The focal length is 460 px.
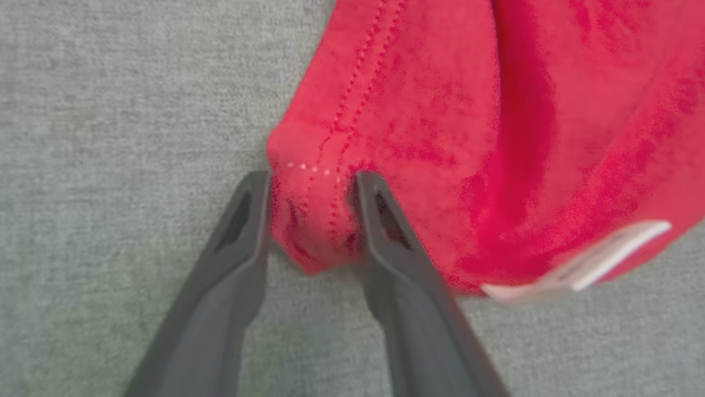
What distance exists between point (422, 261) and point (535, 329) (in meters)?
0.068

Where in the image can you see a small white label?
(580, 265)

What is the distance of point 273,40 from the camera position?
0.120 meters

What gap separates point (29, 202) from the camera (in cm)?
9.5

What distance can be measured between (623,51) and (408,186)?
8.0cm

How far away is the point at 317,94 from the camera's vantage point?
11.7cm

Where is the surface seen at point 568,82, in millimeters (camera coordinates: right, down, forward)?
(56, -30, 120)

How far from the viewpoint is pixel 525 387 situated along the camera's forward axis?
127 millimetres

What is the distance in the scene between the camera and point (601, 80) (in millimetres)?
126

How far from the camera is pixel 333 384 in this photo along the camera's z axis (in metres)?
0.112

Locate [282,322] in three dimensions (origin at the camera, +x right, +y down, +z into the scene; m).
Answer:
(-0.017, 0.029, 0.110)

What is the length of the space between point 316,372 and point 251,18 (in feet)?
0.303

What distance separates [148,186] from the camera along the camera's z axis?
10.3cm

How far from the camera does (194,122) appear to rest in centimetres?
10.9

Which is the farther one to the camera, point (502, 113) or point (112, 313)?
point (502, 113)

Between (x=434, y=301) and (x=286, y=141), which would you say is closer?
(x=434, y=301)

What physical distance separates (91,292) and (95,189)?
2.3cm

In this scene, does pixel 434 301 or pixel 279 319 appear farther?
pixel 279 319
